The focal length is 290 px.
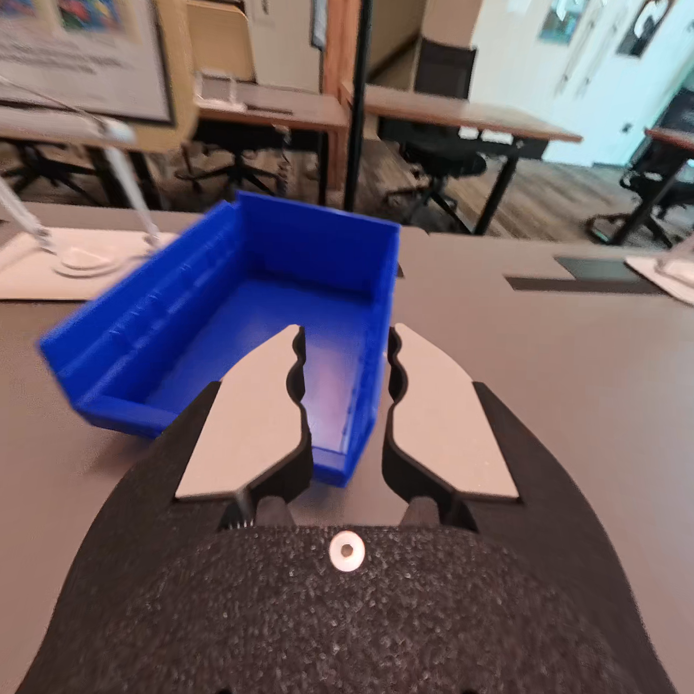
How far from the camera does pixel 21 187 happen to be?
1.681m

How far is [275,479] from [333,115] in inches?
72.35

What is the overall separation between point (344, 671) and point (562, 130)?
2.246 meters

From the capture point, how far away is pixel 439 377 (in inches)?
3.73

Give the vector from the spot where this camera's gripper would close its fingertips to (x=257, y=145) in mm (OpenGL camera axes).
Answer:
(-438, 973, -1276)

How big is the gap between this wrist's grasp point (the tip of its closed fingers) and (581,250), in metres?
0.788

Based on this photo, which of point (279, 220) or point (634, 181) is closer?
point (279, 220)

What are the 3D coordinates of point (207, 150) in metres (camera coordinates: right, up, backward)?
(-0.924, 1.302, -1.926)

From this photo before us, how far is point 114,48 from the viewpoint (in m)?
0.252

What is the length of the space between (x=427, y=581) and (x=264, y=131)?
5.780ft

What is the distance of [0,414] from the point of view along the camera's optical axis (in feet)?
0.810

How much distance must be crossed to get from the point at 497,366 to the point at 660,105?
663.6 centimetres

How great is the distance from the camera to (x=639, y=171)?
92.26 inches

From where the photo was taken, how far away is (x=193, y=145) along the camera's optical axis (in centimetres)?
292.4

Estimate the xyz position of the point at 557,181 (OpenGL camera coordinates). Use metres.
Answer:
(2.694, 2.124, -3.732)

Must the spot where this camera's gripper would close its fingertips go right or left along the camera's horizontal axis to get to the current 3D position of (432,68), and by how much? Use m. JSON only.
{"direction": "right", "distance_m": 0.585}

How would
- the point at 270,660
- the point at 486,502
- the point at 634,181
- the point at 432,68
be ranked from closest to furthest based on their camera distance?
the point at 270,660, the point at 486,502, the point at 432,68, the point at 634,181

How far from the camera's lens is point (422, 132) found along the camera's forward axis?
1.470 m

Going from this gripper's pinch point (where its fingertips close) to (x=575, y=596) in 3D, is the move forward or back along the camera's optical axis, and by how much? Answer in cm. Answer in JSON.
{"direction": "back", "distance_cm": 9.6}

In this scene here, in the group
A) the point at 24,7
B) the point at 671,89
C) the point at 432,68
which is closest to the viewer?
the point at 24,7

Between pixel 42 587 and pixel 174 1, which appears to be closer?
pixel 42 587

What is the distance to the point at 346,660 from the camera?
0.039 metres

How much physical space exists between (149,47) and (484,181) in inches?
153.45

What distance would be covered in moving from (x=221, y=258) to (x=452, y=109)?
1829mm

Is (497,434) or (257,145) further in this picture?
(257,145)

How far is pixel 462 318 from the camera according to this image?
0.426m

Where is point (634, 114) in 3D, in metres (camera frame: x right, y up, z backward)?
(4.110, 3.321, -4.157)
